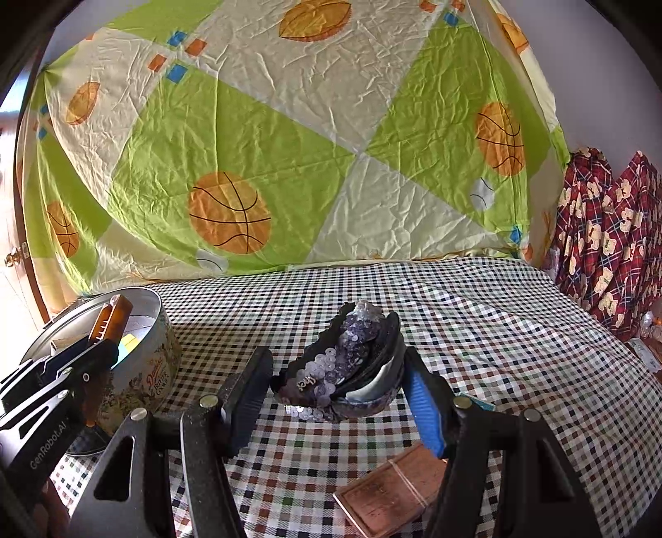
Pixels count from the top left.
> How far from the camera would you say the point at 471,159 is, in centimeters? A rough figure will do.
~40 centimeters
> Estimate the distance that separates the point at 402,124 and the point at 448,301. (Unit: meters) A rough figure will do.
~0.31 meters
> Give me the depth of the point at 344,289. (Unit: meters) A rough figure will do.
~0.40 meters
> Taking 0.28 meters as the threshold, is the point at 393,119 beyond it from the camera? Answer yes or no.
yes
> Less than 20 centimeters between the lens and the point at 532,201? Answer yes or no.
no
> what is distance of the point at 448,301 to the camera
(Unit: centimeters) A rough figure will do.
~34 centimeters
